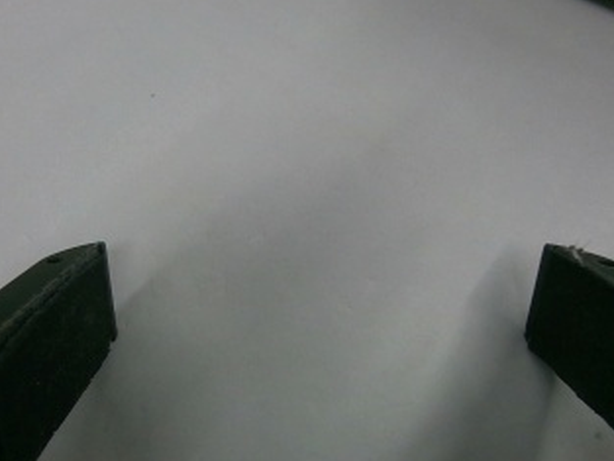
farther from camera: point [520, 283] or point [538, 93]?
Point [538, 93] is further.
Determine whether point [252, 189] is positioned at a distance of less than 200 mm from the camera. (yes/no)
Yes.
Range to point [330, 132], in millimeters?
Approximately 124 mm.
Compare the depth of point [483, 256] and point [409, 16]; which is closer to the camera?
Should be point [483, 256].
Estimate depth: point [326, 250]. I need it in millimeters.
Close to 108 mm.
